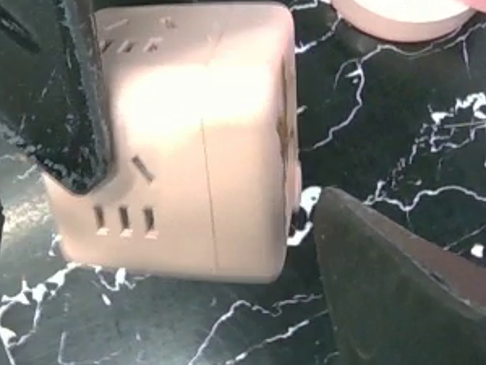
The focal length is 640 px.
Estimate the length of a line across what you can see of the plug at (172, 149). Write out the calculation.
Real size ≈ 6.8 cm
Endpoints: (172, 5), (172, 274)
Size in pixels = 274 - 5 = 269 px
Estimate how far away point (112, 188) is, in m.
0.144
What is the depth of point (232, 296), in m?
0.350
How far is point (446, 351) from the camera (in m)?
0.081
